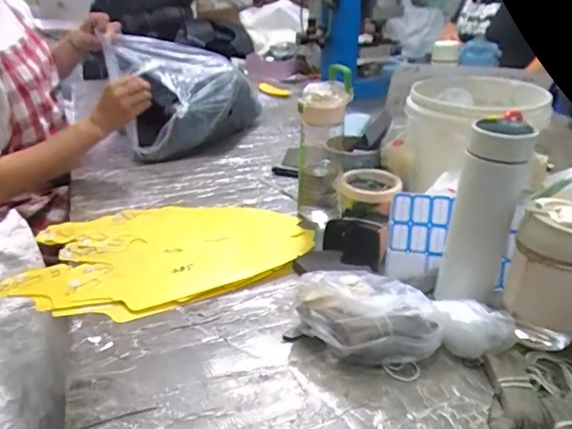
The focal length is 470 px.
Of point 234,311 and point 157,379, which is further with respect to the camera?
point 234,311

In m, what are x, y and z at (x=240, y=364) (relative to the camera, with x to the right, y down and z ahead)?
(-0.049, 0.159, 0.503)

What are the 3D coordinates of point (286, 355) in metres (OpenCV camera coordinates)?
(0.001, 0.154, 0.514)

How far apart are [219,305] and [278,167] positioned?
42.4 centimetres

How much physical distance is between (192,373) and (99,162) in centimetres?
64.1

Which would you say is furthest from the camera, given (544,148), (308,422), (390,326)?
(544,148)

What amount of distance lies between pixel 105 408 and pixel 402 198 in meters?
0.42

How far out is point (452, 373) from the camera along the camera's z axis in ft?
1.62

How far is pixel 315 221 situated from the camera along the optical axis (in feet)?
2.51

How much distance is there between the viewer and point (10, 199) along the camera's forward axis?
0.89 metres

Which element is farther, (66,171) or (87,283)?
(66,171)

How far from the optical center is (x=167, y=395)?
461mm

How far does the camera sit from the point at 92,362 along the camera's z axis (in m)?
0.50

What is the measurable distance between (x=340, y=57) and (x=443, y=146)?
2.634ft

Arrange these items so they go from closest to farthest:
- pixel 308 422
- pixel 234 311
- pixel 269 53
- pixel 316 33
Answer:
pixel 308 422 < pixel 234 311 < pixel 316 33 < pixel 269 53

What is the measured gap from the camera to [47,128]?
91.6 cm

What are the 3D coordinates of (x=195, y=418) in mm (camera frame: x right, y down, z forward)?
(-84, 190, 441)

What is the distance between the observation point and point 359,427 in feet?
1.42

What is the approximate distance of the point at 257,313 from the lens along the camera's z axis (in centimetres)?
57.4

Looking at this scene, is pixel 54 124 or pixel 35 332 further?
pixel 54 124

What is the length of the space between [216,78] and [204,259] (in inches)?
20.28

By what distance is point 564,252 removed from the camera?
1.516 ft

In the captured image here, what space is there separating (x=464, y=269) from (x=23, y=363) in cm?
64.9
